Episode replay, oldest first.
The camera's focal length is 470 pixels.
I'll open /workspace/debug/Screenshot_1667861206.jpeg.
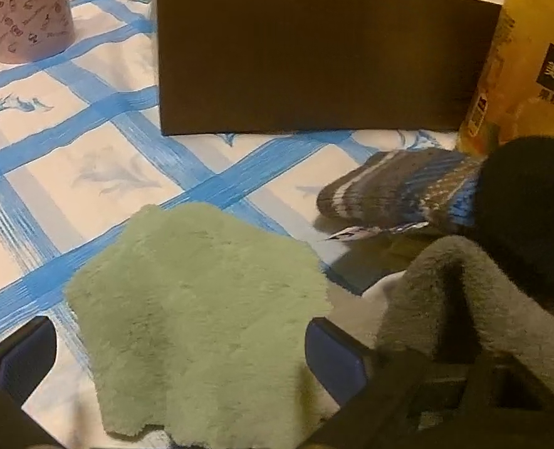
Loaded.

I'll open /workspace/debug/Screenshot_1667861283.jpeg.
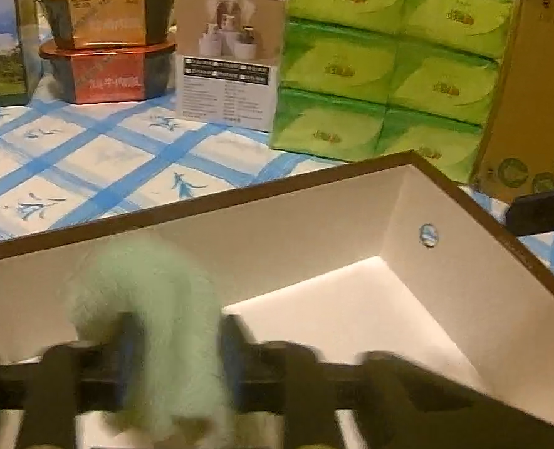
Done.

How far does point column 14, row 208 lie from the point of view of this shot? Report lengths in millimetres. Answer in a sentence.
Point column 14, row 208 has a depth from the camera of 424 mm.

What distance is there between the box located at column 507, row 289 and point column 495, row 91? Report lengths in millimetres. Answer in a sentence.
The box located at column 507, row 289 and point column 495, row 91 sit about 288 mm from each other.

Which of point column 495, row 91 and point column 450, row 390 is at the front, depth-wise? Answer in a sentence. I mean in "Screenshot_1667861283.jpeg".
Looking at point column 495, row 91 and point column 450, row 390, the camera sits closer to point column 450, row 390.

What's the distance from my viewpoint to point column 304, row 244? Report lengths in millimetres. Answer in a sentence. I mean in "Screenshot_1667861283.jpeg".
As far as I can tell, point column 304, row 244 is 370 mm from the camera.

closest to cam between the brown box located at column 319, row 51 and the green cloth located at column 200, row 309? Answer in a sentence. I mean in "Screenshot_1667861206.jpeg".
Comparing the brown box located at column 319, row 51 with the green cloth located at column 200, row 309, the nearer to the camera is the green cloth.

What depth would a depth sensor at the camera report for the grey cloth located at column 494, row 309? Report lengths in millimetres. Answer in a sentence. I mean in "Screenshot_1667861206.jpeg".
The range from the camera to the grey cloth located at column 494, row 309 is 155 mm.

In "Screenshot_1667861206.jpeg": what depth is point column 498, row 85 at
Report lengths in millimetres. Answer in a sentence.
In camera coordinates, point column 498, row 85 has a depth of 291 mm.

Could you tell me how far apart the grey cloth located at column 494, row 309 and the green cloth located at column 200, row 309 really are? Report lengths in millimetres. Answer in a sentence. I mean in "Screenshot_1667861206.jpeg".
The straight-line distance between the grey cloth located at column 494, row 309 and the green cloth located at column 200, row 309 is 110 mm.

